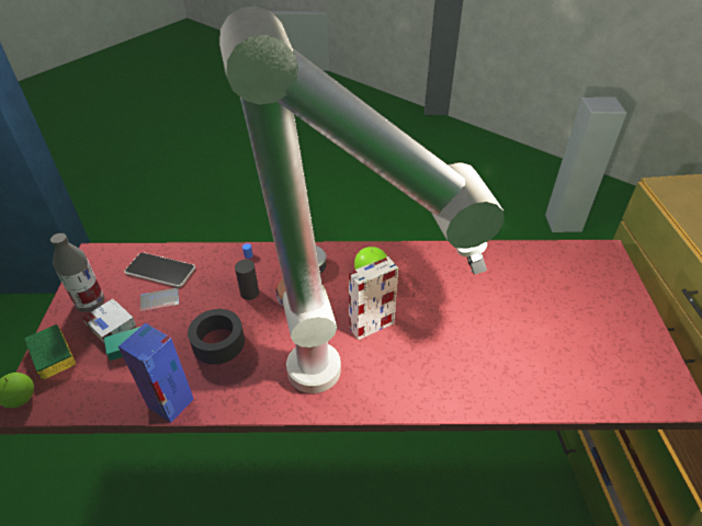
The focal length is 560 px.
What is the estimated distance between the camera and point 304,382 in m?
1.081

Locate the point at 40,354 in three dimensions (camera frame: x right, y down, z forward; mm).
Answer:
(-634, 187, 1133)

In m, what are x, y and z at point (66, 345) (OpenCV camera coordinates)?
(-0.588, 0.171, 1.149)

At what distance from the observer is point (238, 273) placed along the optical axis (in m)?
1.224

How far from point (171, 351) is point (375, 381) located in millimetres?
402

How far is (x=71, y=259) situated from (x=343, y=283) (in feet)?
1.936

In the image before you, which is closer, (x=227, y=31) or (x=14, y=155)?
(x=227, y=31)

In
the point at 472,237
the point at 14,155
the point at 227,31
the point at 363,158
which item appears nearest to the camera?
the point at 227,31

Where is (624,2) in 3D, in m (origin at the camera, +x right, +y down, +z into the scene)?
(1.192, -1.134, 2.421)

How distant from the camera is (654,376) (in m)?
1.127

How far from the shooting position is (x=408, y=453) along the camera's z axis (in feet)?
5.951

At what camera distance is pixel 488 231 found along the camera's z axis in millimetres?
757

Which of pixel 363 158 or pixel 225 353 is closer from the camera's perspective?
pixel 363 158

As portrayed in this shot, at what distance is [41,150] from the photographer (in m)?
1.960

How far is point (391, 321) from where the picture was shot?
3.992 ft

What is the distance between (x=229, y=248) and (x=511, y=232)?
62.47 inches

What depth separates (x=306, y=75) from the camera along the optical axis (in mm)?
656

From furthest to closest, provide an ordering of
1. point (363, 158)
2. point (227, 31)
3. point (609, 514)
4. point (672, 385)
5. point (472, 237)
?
point (609, 514), point (672, 385), point (472, 237), point (363, 158), point (227, 31)

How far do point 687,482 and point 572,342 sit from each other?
46.7cm

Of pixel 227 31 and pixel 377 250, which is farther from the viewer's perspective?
pixel 377 250

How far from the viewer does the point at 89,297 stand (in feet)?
4.045

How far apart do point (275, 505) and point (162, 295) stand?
31.69 inches

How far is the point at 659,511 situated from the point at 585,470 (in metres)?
0.224
